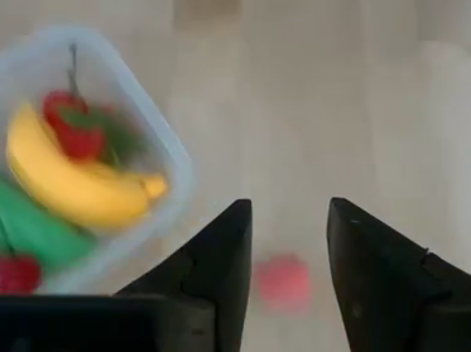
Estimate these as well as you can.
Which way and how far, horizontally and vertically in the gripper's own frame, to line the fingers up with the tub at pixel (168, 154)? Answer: In gripper coordinates, pointing the fingers straight at the tub at pixel (168, 154) calls for a shift of 2.5 inches to the left and 1.5 inches down.
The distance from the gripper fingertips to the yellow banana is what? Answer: The yellow banana lies roughly 5.7 inches from the fingertips.
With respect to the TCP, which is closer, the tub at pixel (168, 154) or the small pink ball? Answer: Between the tub and the small pink ball, the closer to the fingers is the small pink ball.
